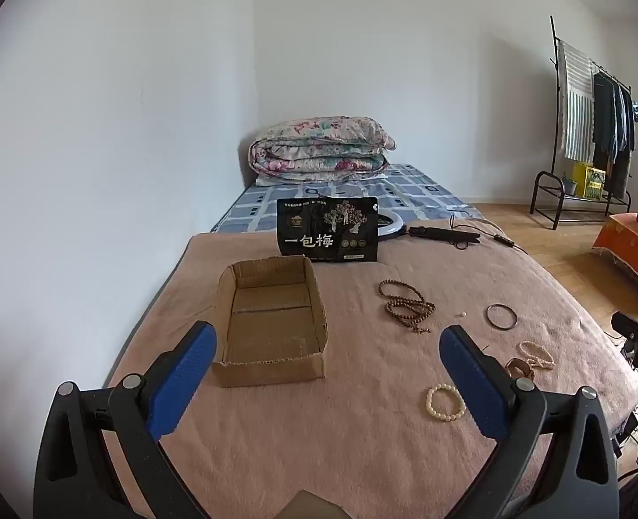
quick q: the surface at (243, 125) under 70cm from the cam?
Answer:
no
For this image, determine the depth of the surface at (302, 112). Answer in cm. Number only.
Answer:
159.1
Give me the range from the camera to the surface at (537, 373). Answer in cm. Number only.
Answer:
30.1
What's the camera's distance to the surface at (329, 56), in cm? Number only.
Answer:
139.6
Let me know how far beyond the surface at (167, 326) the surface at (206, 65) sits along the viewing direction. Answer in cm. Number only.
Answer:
28.0
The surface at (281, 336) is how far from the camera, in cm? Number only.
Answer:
43.7
